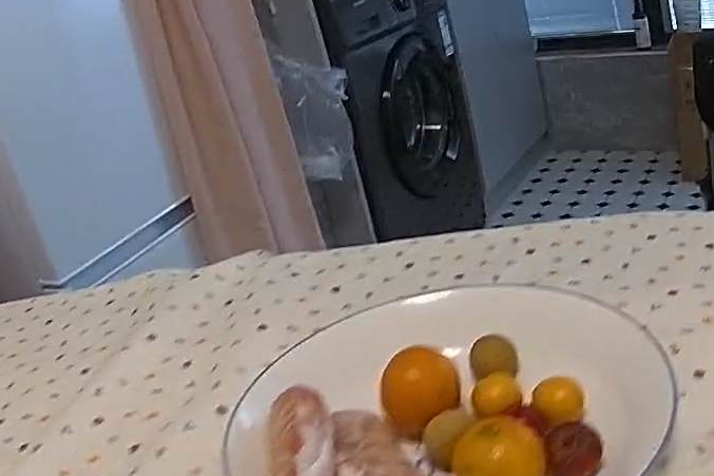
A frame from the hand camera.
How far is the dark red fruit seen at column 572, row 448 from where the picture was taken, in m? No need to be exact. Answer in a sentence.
Relative to the camera, the dark red fruit seen at column 572, row 448 sits at a depth of 0.31 meters.
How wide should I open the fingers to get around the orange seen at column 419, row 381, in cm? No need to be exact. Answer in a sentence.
The width of the orange seen at column 419, row 381 is 4 centimeters.
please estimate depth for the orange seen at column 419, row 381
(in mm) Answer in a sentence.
The distance from the camera to the orange seen at column 419, row 381 is 357 millimeters.
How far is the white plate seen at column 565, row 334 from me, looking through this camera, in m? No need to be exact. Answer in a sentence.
From the viewpoint of this photo, the white plate seen at column 565, row 334 is 0.38 meters away.
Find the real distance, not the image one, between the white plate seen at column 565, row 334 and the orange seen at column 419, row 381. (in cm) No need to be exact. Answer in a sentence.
The segment joining the white plate seen at column 565, row 334 and the orange seen at column 419, row 381 has a length of 9 centimeters.
